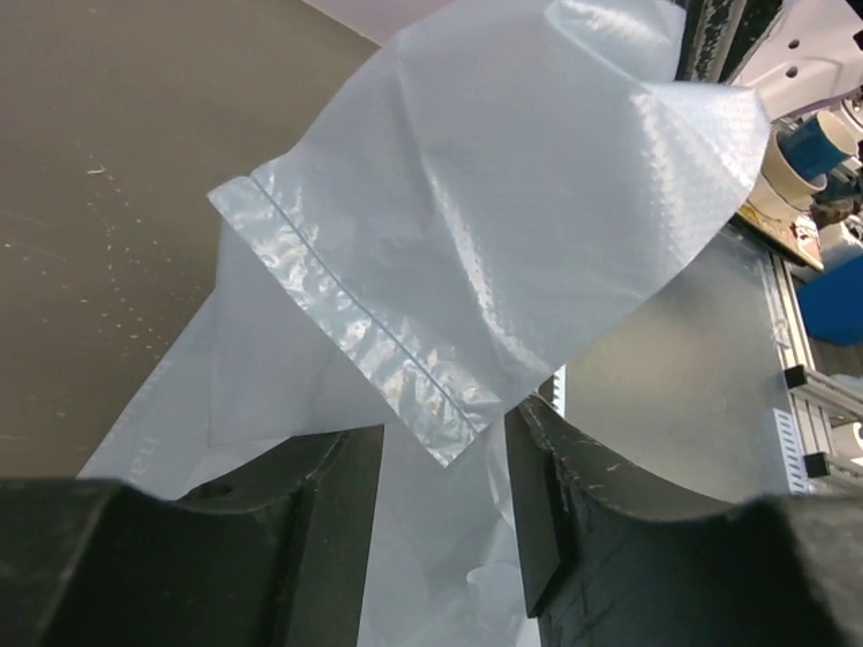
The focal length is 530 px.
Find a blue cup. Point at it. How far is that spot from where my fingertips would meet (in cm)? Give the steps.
Where the fingertips would meet: pixel (441, 392), depth: about 14.9 cm
Blue cup: pixel (823, 142), depth: about 75.6 cm
Forward = object depth - fingertip depth = 75.6 - 14.9 = 60.7 cm
Right of the fingertips: about 55.8 cm
Down from the fingertips: about -28.4 cm
Straight-line distance = sqrt(forward^2 + right^2 + down^2) = sqrt(60.7^2 + 55.8^2 + (-28.4)^2) = 87.2 cm
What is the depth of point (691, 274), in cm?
72.4
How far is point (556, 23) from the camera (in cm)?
7.0
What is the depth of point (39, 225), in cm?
35.8
